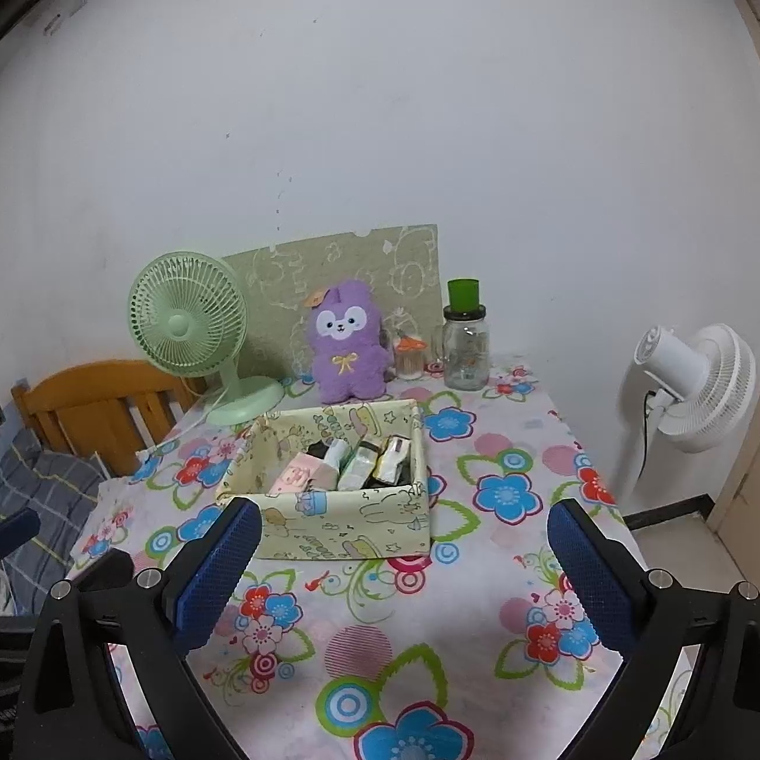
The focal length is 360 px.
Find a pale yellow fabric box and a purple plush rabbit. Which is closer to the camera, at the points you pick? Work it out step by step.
Pale yellow fabric box: pixel (369, 524), depth ≈ 30.3 cm
Purple plush rabbit: pixel (349, 362), depth ≈ 60.4 cm
Compare the depths: 30.3 < 60.4
Answer: pale yellow fabric box
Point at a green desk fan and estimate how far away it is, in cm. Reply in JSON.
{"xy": [187, 312], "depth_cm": 46.0}
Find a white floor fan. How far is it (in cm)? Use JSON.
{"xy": [703, 378], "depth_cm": 52.8}
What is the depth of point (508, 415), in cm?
53.7
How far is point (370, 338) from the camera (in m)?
0.619
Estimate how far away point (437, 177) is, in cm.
56.9
